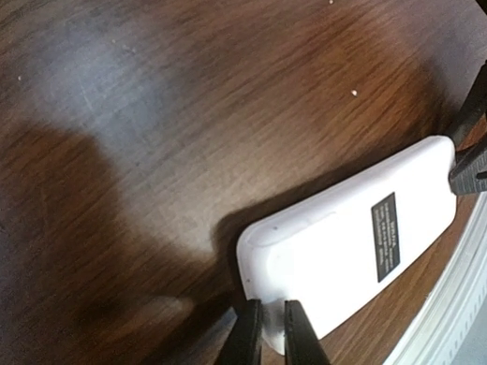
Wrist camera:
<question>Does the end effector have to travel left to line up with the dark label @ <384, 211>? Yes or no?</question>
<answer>No.</answer>
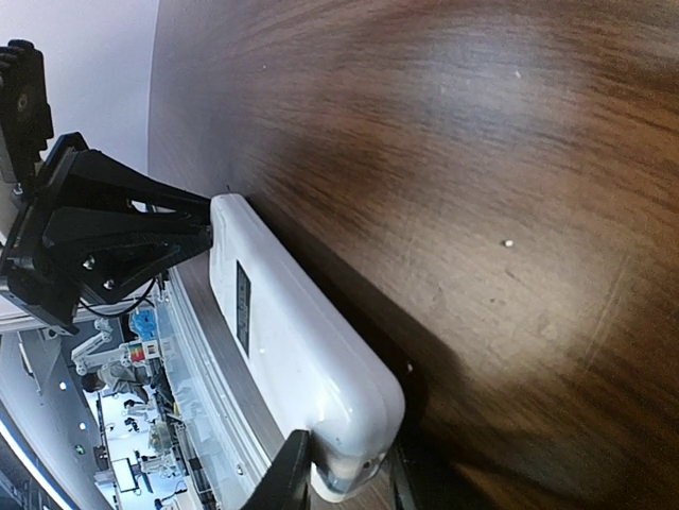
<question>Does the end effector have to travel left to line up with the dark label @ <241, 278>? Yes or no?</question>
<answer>Yes.</answer>
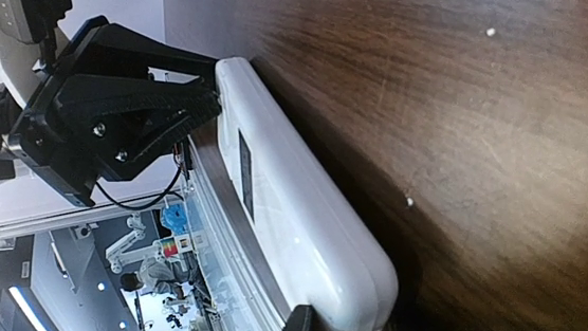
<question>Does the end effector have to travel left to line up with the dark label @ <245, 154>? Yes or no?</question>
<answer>Yes.</answer>
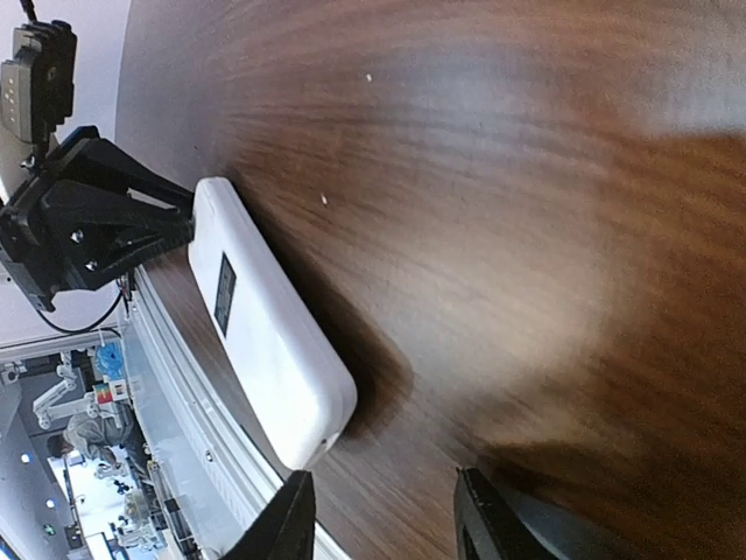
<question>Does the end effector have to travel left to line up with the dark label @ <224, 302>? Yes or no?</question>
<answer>Yes.</answer>
